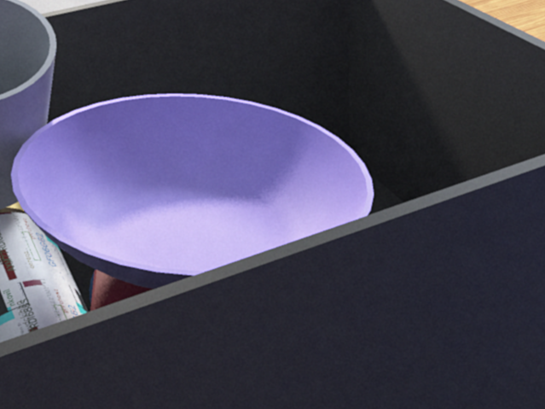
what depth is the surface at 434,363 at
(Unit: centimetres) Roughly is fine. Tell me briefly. About 38 cm from the camera.
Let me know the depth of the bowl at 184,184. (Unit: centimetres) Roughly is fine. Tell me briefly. Somewhere near 48 cm.
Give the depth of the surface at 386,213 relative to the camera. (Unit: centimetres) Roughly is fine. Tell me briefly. Its depth is about 33 cm.
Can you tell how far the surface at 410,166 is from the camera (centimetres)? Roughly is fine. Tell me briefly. Roughly 61 cm from the viewpoint.
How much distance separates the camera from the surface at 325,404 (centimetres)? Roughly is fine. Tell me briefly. Close to 36 cm.
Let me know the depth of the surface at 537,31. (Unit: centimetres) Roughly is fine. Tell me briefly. Roughly 277 cm from the viewpoint.
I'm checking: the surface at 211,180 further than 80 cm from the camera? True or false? False
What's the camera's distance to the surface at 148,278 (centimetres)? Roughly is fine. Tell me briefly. Maybe 35 cm.
